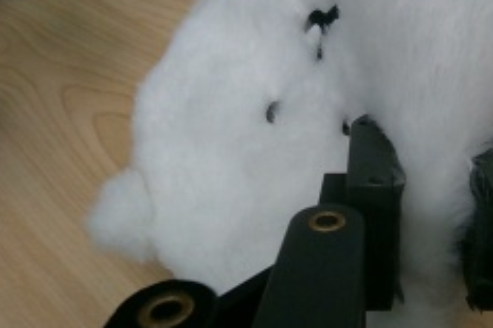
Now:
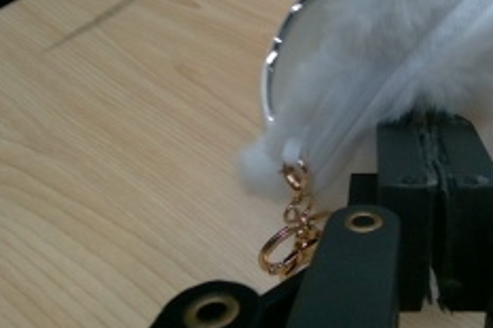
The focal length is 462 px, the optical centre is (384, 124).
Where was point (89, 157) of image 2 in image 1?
out of view
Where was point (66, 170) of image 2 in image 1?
out of view
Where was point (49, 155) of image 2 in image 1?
out of view
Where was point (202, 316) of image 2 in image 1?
on the gripper
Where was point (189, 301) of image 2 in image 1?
on the gripper
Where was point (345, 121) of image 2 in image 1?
out of view
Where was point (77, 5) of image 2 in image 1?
out of view
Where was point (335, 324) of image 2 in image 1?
on the gripper
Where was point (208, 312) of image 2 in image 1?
on the gripper
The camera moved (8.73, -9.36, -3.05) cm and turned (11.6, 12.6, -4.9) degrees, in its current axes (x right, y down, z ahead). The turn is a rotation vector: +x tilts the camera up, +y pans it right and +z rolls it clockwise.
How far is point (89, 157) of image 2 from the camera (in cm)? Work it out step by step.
In image 1: out of view, so can't triangulate
Estimated depth ≈ 26.4 cm
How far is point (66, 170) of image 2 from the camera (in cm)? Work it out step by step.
In image 1: out of view, so can't triangulate
Estimated depth ≈ 25.9 cm
